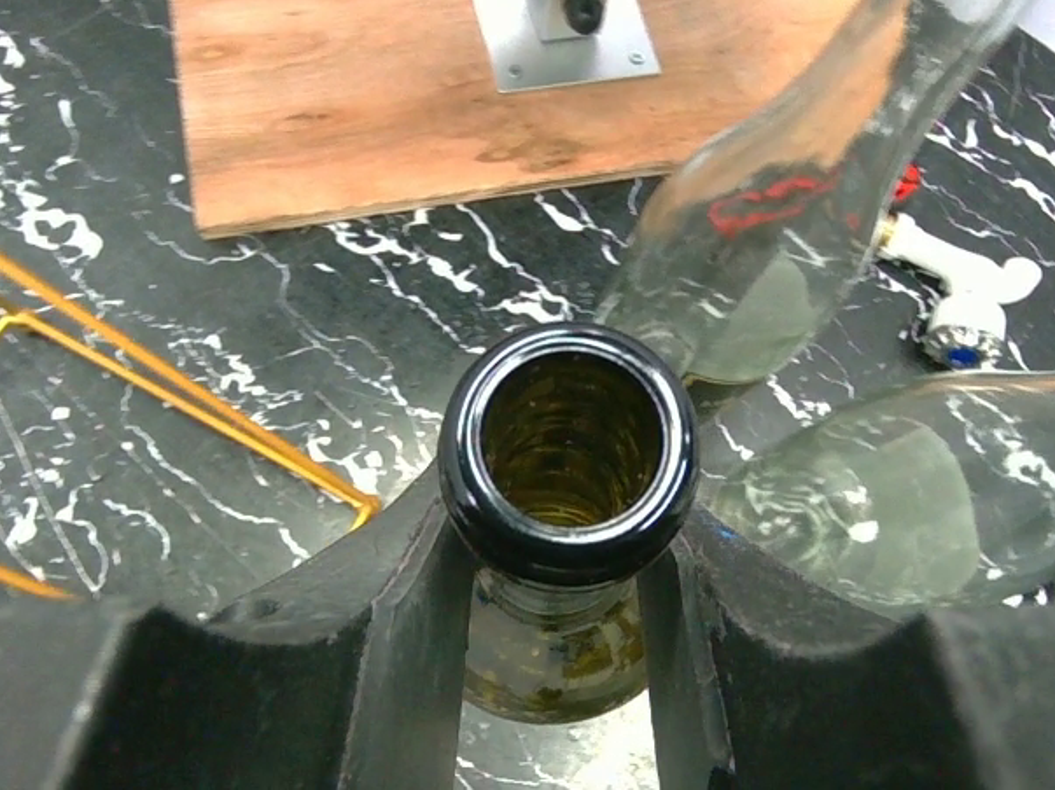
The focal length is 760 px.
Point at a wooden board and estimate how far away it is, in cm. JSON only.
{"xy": [350, 121], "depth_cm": 41.5}
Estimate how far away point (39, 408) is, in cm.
35.7
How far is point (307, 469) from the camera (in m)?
0.365
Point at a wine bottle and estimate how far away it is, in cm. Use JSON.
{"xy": [938, 493], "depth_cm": 21.9}
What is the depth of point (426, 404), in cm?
38.6
